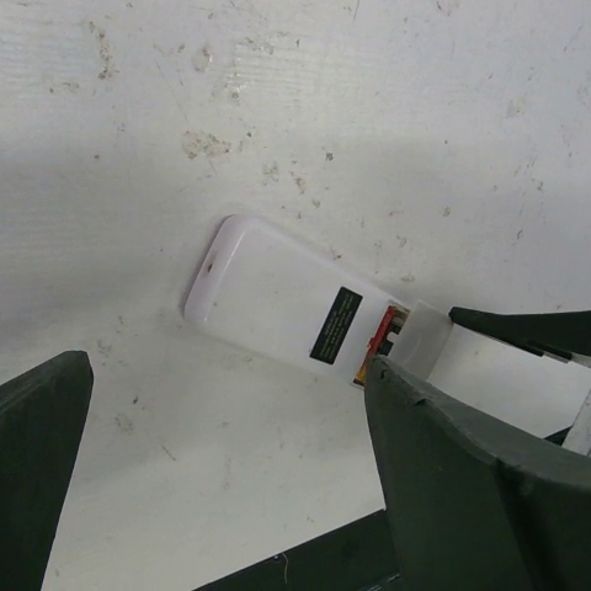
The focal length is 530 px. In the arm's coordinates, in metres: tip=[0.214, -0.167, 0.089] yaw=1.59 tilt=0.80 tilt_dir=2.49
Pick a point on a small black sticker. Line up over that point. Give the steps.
Small black sticker: at (346, 301)
Spot straight below the gripper: (124, 294)
Offset right in the image ≈ 0.104 m
Offset up in the image ≈ -0.014 m
Image right, in the arm's axes = (cos(yaw), sin(yaw)) = (cos(1.59), sin(1.59)) = (-0.019, 1.000)
Image up, in the arm's axes = (-sin(yaw), cos(yaw)) = (-1.000, -0.019)
Move = offset right × image right + offset up × image up = 0.104 × (-0.019, 1.000) + (-0.014) × (-1.000, -0.019) = (0.012, 0.104) m
Target = tip + move = (0.214, -0.167) + (0.012, 0.104) = (0.226, -0.063) m
Distance to move = √(0.012² + 0.104²) = 0.105 m
Lined up to begin with (within 0.02 m)? 0.105 ≥ 0.02, so no
